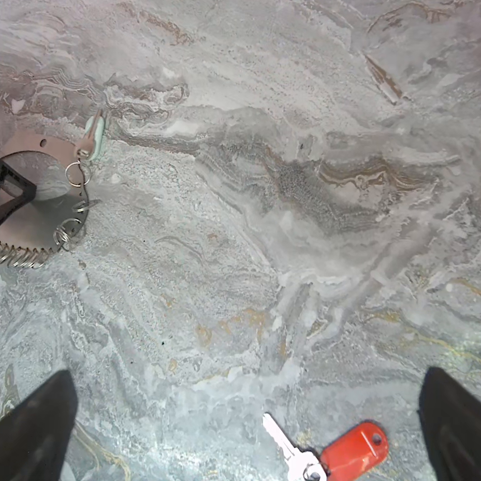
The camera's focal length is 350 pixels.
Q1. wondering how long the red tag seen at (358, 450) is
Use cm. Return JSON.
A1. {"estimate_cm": 4.5}

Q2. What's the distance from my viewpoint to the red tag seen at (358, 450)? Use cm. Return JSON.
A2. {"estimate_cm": 22.9}

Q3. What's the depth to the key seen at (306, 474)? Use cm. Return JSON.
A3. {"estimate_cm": 23.6}

